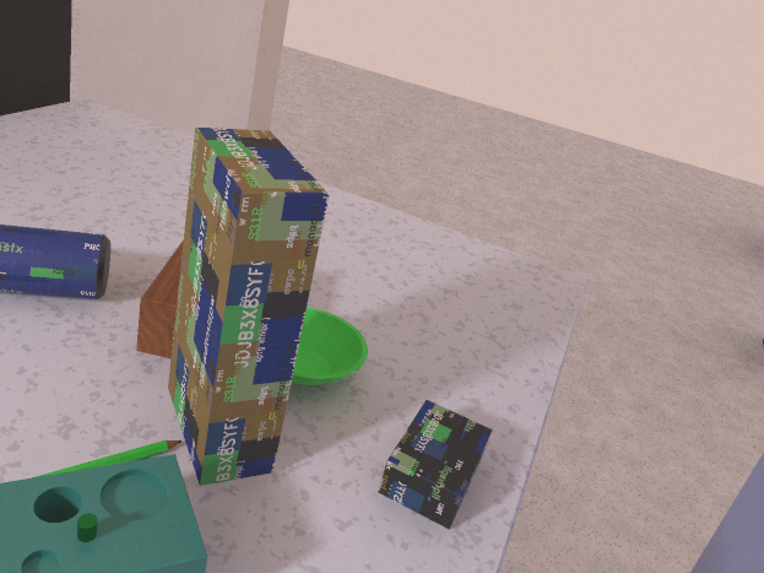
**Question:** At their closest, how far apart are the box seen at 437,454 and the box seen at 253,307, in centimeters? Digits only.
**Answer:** 6.7

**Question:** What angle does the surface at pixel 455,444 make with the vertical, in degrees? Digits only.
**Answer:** 90

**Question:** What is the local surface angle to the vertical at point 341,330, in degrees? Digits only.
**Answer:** 38

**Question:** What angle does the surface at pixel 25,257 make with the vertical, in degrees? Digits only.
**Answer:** 36

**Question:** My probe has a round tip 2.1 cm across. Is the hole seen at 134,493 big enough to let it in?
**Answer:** Yep

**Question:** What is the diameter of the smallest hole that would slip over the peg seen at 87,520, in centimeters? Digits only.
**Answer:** 0.9

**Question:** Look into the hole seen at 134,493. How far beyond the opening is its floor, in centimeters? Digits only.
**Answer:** 0.4

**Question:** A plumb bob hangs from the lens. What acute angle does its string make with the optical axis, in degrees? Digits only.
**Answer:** 62

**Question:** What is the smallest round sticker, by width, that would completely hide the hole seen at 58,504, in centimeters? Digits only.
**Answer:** 2.2

